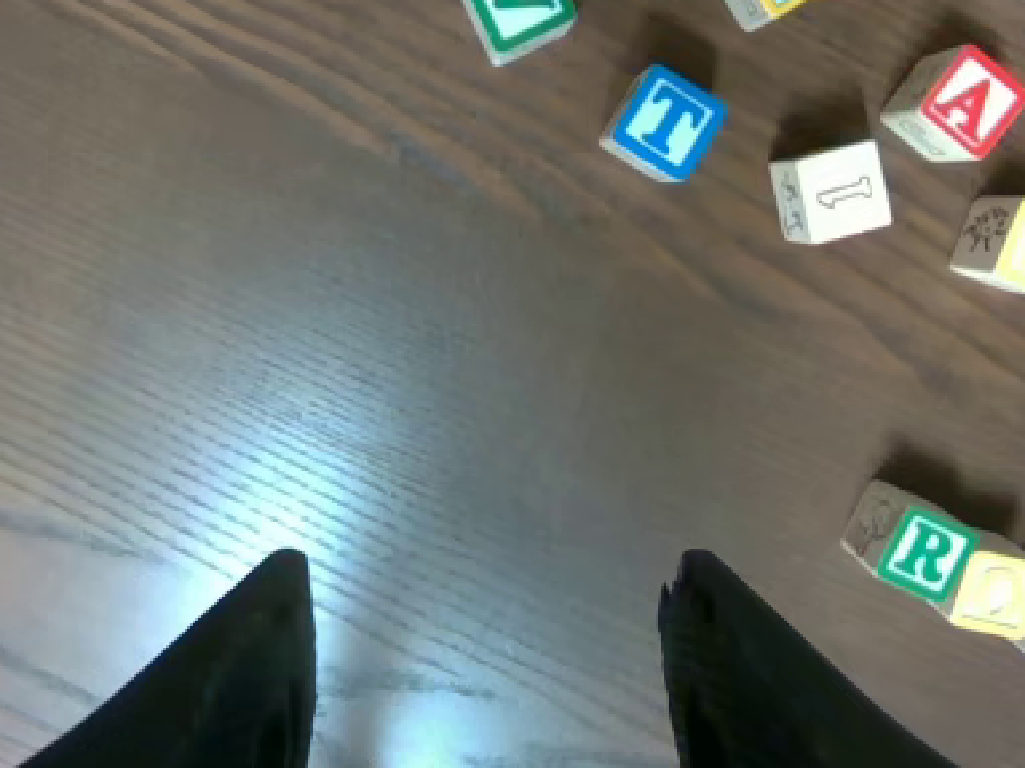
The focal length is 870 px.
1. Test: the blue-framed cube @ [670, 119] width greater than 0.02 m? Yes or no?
yes
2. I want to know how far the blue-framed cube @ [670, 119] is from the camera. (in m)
0.29 m
